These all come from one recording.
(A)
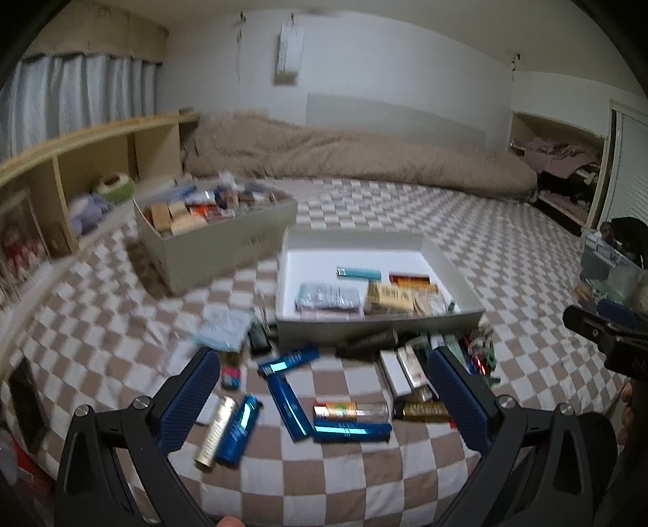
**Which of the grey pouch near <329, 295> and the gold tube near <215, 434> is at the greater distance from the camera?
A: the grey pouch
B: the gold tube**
A

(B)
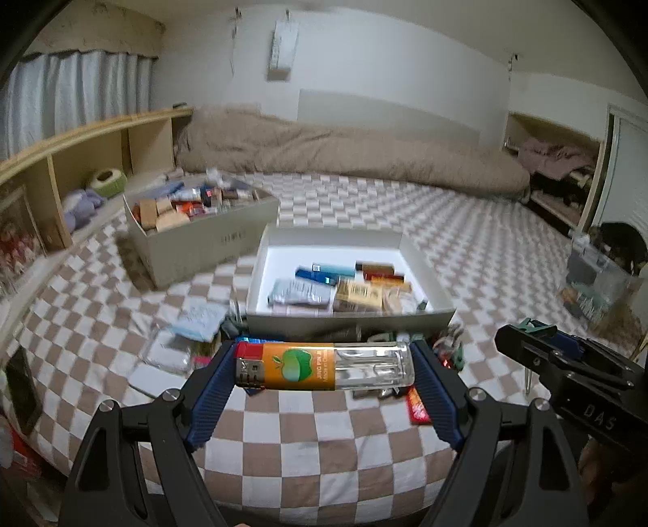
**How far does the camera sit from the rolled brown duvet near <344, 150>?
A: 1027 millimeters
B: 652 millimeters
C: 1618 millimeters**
A

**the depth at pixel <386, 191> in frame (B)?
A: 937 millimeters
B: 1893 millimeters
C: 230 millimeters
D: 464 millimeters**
A

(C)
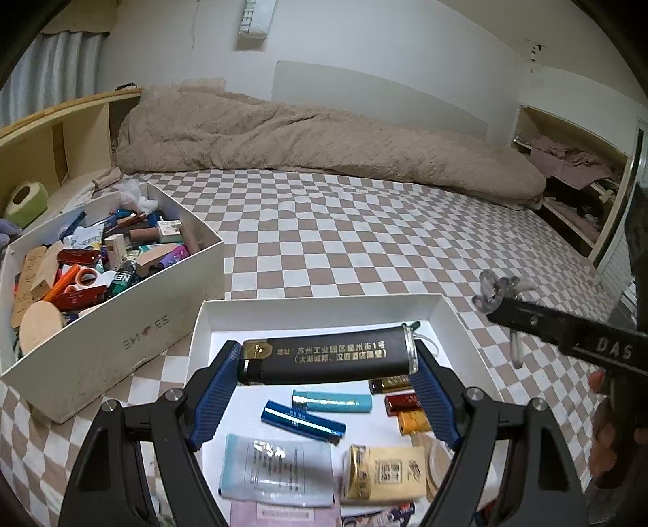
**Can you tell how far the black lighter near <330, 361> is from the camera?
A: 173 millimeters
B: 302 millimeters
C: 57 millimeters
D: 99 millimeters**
D

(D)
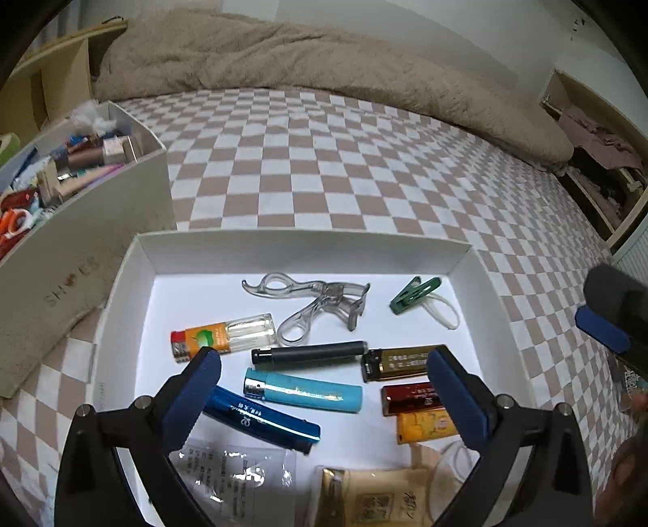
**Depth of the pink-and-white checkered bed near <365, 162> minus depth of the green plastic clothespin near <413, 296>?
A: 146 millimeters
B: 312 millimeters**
A

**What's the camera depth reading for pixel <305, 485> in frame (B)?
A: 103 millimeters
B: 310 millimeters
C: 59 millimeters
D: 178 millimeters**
D

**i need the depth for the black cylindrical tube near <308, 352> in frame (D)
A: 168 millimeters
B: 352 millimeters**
A

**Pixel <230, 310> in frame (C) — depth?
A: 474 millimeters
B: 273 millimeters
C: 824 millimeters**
B

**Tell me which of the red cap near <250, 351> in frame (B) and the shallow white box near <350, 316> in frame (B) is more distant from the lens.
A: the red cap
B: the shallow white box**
B

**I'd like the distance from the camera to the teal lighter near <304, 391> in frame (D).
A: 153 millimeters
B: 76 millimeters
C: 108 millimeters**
A

